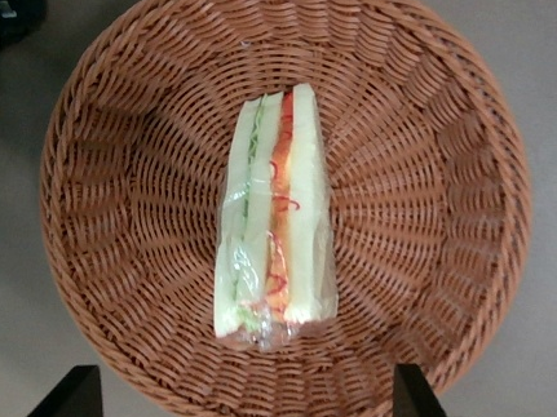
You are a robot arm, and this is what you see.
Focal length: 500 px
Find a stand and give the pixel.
This image doesn't seem to have a stand in it.
